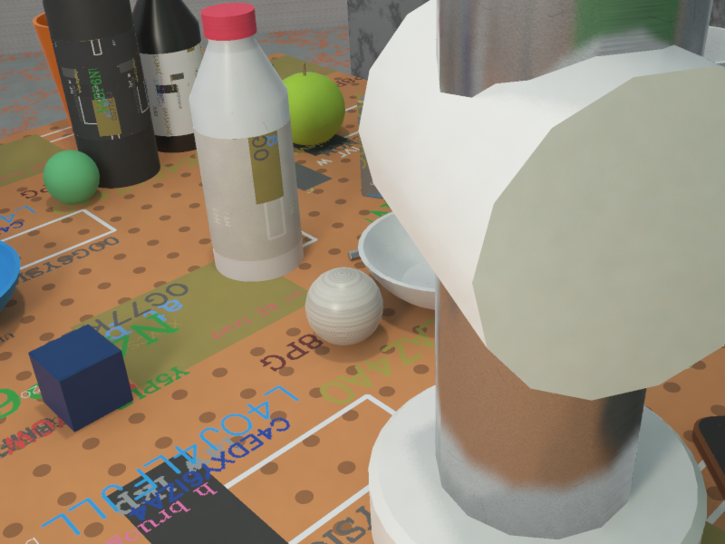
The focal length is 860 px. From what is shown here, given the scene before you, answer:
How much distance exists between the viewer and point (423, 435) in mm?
361

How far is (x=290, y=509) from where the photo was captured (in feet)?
1.24

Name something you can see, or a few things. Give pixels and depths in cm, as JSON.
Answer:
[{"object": "ball", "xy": [71, 177], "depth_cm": 61.9}, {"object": "bottle", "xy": [245, 150], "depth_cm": 49.2}, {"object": "block", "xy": [82, 376], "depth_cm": 41.6}]

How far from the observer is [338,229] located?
0.59m

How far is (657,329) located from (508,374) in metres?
0.05

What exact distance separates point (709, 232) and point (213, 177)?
33.1 cm

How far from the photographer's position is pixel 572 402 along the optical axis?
278mm

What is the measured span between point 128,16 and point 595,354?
489mm

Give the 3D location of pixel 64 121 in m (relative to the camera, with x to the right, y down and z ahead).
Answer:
(-0.274, -0.138, 0.792)

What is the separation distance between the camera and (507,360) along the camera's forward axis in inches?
9.37

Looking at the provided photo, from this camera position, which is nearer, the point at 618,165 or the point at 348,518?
the point at 618,165

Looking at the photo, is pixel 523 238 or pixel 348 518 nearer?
pixel 523 238

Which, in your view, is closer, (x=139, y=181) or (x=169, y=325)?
(x=169, y=325)

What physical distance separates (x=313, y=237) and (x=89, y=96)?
0.657 feet

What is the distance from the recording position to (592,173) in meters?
0.21

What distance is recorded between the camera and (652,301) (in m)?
0.24

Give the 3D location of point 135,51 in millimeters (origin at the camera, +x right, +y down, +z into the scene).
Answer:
(-168, -163, 634)

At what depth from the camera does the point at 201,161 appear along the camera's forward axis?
0.51 m
